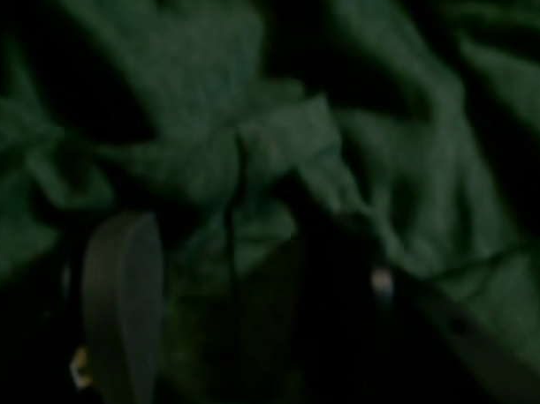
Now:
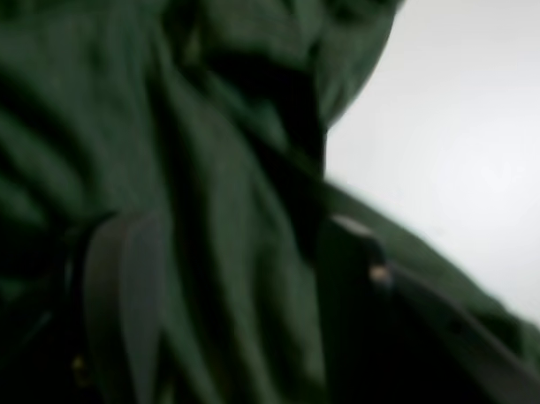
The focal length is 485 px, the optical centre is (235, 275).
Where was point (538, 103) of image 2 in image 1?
out of view
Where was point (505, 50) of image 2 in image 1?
out of view
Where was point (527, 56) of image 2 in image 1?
out of view
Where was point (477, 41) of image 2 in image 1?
out of view
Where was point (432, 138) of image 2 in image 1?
out of view
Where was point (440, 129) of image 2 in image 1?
out of view
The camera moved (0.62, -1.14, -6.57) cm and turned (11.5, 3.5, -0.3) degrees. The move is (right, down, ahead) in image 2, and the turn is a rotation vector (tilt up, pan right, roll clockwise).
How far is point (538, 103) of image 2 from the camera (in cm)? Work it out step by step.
Same point in image 1: out of view, so can't triangulate
Depth ≈ 21.9 cm
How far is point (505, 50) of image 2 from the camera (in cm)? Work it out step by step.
Same point in image 1: out of view, so can't triangulate
Depth ≈ 22.0 cm
